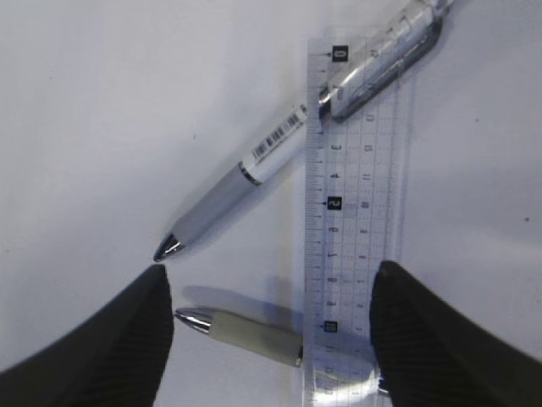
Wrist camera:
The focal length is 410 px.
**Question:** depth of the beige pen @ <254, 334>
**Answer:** 6.8 in

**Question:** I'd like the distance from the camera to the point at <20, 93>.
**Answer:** 6.5 in

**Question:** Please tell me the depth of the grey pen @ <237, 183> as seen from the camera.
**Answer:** 6.0 in

